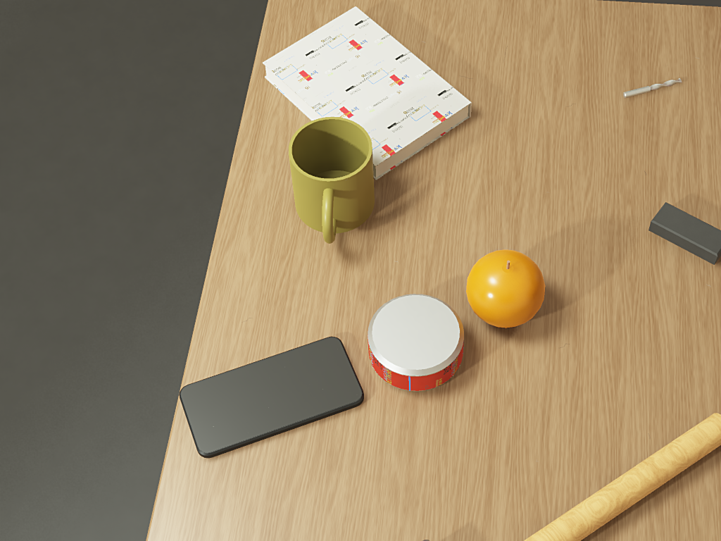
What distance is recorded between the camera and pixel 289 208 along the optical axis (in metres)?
1.22

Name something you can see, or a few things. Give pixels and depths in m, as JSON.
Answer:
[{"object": "mug", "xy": [329, 160], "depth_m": 1.223}, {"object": "phone", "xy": [270, 396], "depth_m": 1.089}]

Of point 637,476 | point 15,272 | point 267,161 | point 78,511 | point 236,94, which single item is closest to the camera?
point 637,476

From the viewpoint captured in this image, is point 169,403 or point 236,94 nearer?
point 169,403

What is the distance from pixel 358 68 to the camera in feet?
4.23

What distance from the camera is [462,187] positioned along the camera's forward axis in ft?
4.02

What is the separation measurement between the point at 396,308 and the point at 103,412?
0.96 m

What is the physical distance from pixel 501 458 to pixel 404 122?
0.37 meters

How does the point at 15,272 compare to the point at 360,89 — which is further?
the point at 15,272

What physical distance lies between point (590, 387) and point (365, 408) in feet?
0.65

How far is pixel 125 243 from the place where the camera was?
2.13 meters

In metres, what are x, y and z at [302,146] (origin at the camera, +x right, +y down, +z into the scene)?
(-0.056, -0.118, 1.186)

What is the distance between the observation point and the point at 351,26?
1.32 m

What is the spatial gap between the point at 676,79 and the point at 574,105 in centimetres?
11.2

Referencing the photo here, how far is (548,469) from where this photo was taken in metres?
1.05

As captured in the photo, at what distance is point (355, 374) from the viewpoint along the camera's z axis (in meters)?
1.10

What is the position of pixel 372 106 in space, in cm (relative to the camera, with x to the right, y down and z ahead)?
(1.3, -16.6, 125.9)

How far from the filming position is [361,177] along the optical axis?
1.15 metres
